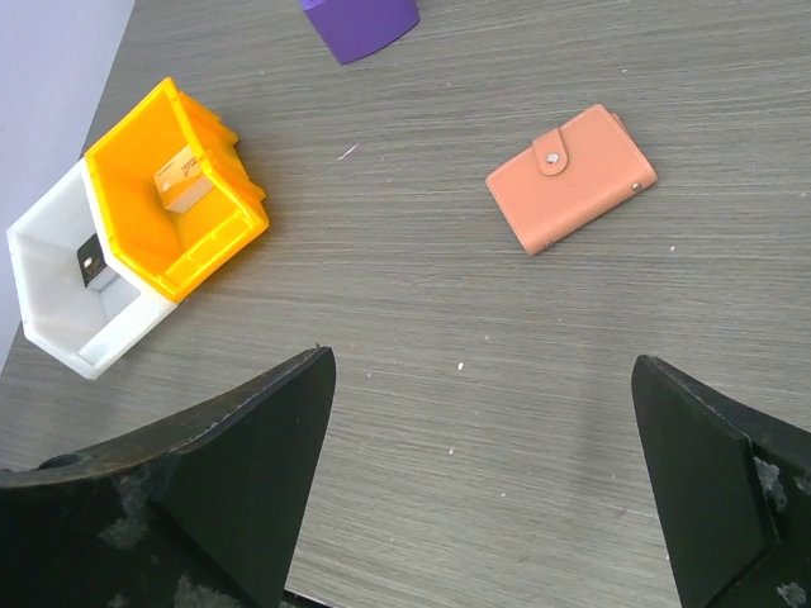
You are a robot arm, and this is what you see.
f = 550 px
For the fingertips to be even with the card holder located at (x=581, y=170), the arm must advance 245 mm.
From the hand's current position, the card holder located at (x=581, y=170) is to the right.
